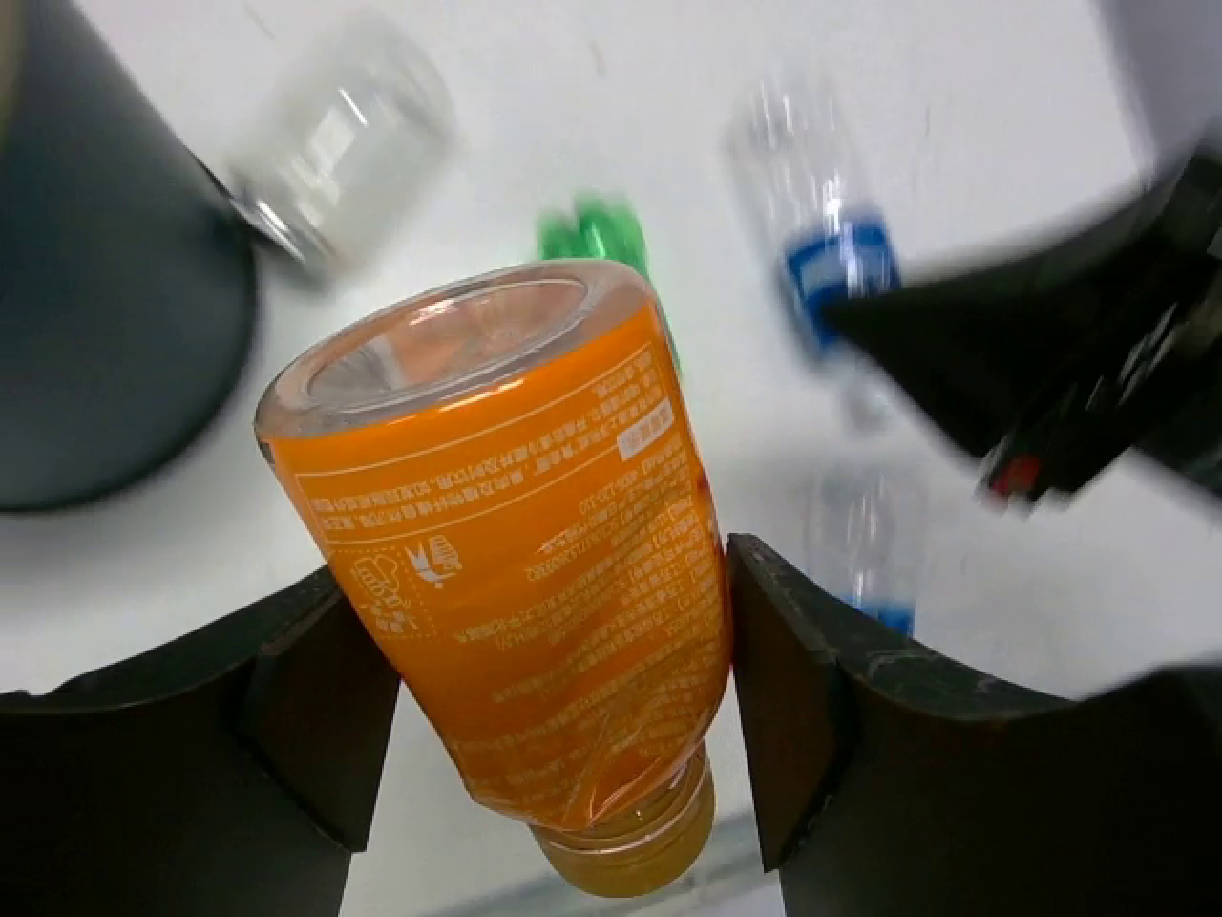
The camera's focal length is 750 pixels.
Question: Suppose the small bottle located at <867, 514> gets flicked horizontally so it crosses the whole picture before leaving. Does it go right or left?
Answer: Left

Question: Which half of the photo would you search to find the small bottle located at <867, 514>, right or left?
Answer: Right

